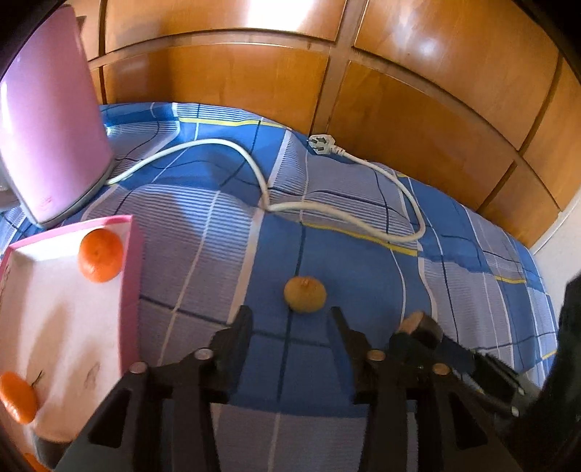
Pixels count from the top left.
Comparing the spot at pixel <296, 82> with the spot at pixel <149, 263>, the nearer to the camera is the spot at pixel <149, 263>.
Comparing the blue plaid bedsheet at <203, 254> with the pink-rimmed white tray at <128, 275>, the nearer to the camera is the pink-rimmed white tray.
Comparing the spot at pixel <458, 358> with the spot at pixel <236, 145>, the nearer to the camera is the spot at pixel <458, 358>.
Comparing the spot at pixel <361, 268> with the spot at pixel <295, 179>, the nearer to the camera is the spot at pixel <361, 268>.
